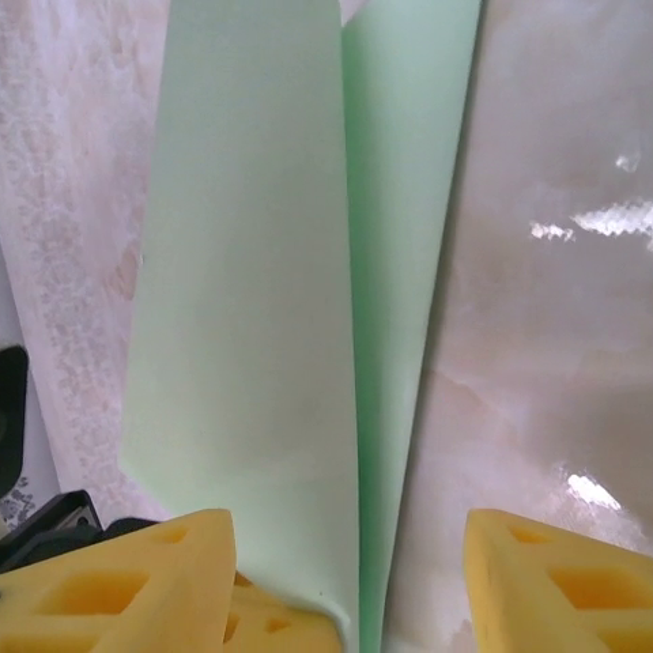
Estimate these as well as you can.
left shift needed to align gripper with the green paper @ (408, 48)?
no

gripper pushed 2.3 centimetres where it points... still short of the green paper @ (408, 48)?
yes

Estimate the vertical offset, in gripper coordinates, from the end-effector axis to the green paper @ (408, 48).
up 7.7 centimetres

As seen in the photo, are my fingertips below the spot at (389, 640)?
no

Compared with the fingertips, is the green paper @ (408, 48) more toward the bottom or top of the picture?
top

